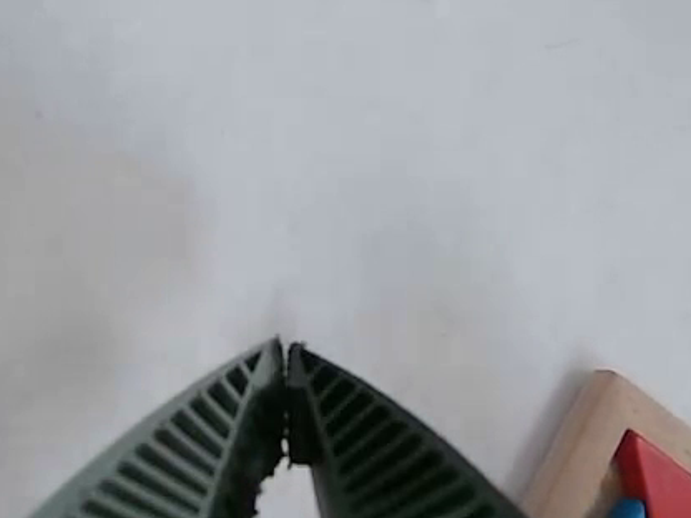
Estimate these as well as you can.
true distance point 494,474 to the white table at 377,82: 98 millimeters.
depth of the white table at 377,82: 184 millimeters.
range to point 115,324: 158 millimeters.
